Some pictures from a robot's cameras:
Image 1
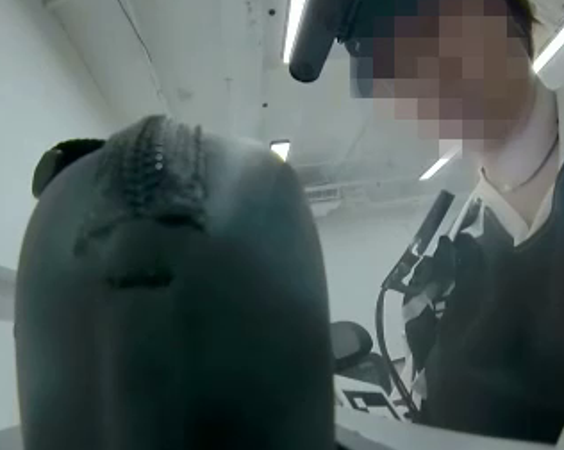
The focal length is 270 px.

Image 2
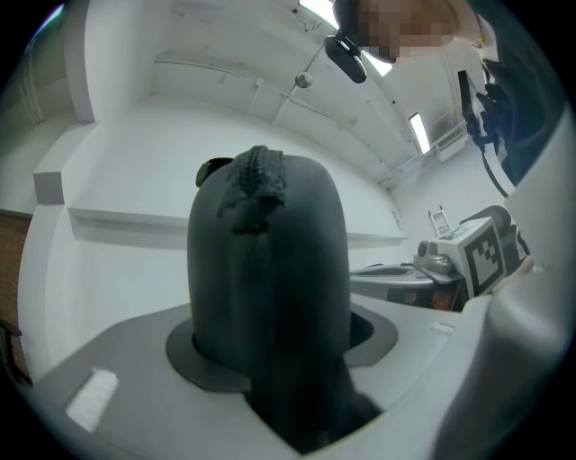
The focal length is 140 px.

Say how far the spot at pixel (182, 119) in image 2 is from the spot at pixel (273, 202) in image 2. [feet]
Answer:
approximately 5.7 feet
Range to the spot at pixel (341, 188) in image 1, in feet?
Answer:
approximately 16.7 feet
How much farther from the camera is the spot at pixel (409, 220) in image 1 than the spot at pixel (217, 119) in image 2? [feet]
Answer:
13.1 feet
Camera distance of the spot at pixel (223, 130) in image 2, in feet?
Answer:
approximately 3.8 feet
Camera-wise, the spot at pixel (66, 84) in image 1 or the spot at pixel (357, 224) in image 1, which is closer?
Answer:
the spot at pixel (66, 84) in image 1
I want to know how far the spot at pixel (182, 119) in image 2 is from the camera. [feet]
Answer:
approximately 3.1 feet
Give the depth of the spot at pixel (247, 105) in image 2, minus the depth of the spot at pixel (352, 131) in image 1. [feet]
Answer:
-7.7 feet
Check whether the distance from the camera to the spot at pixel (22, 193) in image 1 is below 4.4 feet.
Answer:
yes
